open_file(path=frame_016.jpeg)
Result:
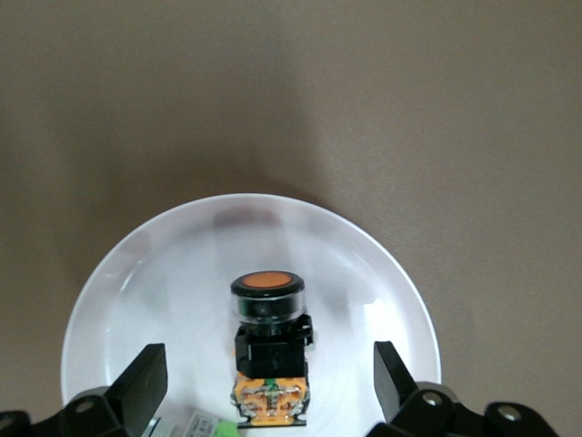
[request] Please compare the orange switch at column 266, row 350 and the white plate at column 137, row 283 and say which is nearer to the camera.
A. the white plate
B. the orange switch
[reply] B.
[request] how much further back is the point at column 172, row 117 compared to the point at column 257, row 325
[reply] 2.3 cm
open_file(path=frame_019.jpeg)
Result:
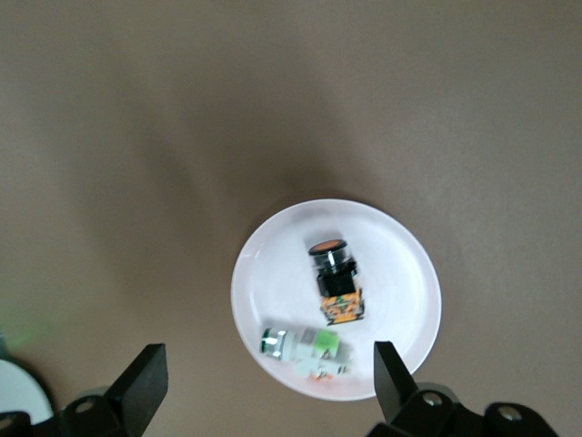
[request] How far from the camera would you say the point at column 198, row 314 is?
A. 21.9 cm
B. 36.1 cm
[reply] B.
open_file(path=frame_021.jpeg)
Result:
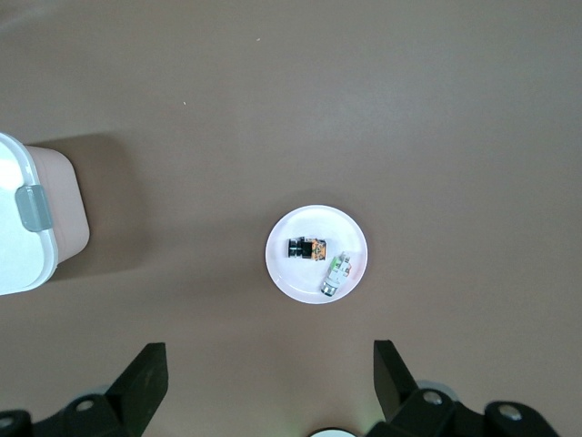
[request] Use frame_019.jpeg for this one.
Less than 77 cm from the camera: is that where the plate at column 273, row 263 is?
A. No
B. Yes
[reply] B.
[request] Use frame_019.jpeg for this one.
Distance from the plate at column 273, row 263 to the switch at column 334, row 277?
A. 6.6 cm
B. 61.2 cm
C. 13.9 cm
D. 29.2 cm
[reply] A.
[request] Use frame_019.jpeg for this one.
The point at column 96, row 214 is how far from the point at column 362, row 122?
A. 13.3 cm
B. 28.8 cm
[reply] B.
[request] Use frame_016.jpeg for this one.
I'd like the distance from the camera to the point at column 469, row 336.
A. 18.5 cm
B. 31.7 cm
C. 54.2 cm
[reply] A.
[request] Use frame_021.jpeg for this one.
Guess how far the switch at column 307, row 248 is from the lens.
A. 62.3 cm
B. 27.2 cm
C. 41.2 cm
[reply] A.
